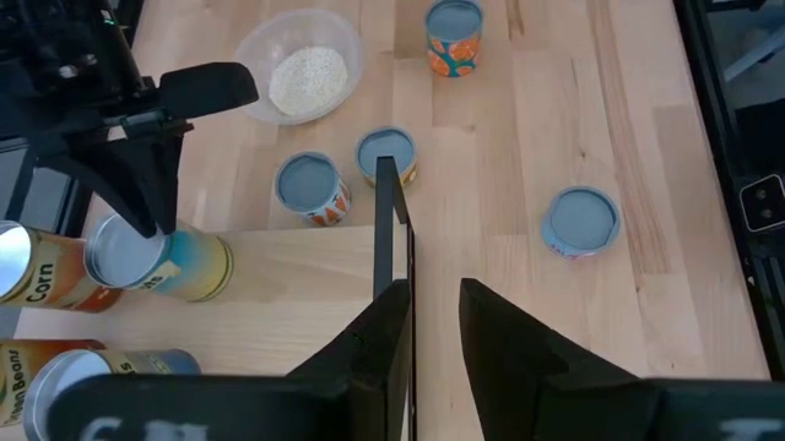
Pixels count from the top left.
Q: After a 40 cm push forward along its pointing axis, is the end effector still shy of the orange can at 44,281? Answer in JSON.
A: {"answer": false}
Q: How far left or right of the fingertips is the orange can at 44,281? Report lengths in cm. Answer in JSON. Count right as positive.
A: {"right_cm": -29.5}
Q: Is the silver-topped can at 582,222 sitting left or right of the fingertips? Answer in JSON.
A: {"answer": "right"}
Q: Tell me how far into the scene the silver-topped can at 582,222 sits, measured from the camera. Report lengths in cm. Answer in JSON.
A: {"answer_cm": 37.3}
